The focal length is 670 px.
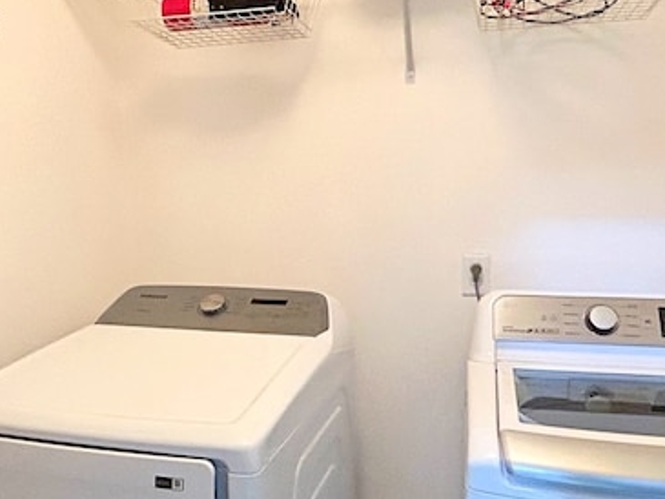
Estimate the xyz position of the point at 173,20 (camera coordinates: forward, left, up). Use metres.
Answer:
(1.74, 0.40, 0.58)

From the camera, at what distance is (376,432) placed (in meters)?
1.97

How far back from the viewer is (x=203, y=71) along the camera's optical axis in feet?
6.50

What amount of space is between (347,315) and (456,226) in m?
0.39

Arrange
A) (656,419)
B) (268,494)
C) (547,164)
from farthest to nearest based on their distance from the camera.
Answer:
(547,164), (656,419), (268,494)

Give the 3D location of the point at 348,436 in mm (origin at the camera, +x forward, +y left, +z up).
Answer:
(1653, -41, -468)

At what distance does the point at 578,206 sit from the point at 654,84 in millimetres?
349

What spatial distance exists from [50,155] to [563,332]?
133 centimetres

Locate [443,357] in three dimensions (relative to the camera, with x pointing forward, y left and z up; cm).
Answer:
(190, -32, -31)

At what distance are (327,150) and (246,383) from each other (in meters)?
0.86

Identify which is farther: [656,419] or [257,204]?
[257,204]

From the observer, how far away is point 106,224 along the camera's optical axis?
196 cm

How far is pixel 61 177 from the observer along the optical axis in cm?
176

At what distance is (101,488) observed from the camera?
1.10 meters

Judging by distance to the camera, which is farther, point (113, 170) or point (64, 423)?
point (113, 170)

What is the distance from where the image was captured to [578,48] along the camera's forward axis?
5.68ft

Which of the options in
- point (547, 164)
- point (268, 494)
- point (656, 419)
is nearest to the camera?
point (268, 494)

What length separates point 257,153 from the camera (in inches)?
77.7

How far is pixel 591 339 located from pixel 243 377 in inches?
30.9

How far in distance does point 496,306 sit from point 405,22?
765 mm

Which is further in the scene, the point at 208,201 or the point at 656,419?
the point at 208,201

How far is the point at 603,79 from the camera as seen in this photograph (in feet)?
5.66

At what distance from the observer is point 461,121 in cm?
182
